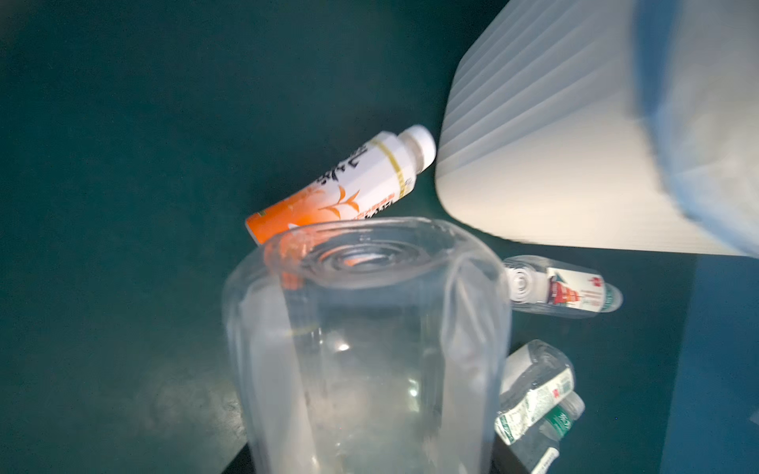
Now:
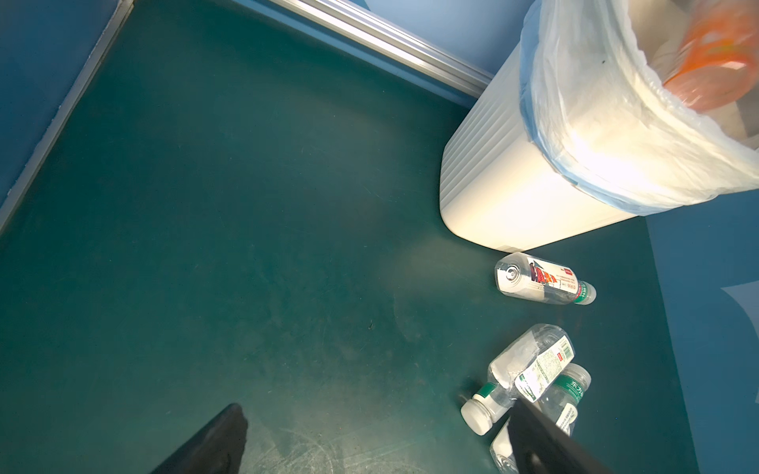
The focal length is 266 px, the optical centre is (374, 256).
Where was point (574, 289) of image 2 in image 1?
[598, 305]
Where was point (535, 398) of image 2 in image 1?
[513, 440]
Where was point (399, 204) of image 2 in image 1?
hidden
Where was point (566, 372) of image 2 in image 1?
[557, 404]
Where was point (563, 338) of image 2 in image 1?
[566, 371]
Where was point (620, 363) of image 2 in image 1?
[620, 370]
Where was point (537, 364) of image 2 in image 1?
[526, 402]
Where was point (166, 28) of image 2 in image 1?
out of view
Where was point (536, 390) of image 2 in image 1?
[517, 432]
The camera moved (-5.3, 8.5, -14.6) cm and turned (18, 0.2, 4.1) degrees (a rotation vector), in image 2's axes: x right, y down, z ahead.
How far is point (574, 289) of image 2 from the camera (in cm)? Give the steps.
Match in image 1: (598, 305)
Lens distortion: small
Without the rotation = (598, 305) rotated by (-18, -0.2, -4.1) degrees = (627, 381)
Parallax in y = 381 − 289 = 92 px
Pixels from centre = 381 − 256 = 125 px
Depth = (focal length × move down − pixels from centre × move ahead) ÷ parallax = (266 × 8.5 − 125 × (-14.6)) ÷ 92 = (2261 − (-1825)) ÷ 92 = 4086 ÷ 92 = 44.4 cm
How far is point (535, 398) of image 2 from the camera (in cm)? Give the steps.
Match in image 1: (513, 440)
Lens distortion: small, but non-square pixels can throw off triangulation
Estimated depth ≈ 38.5 cm
